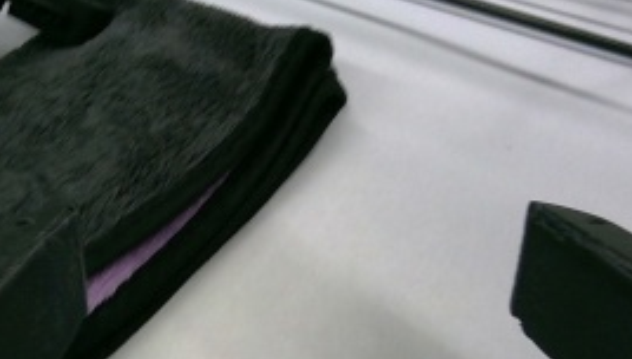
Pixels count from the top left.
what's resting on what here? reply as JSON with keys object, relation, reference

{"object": "folded dark fluffy cloth", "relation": "on", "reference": "white surface"}

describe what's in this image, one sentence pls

A folded dark fluffy cloth with a bit of purple showing between its layers lies on a smooth white surface, with two dark gripper fingers at the left and right edges.

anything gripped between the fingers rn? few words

no, nothing gripped

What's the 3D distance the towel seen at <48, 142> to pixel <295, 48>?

9.5 cm

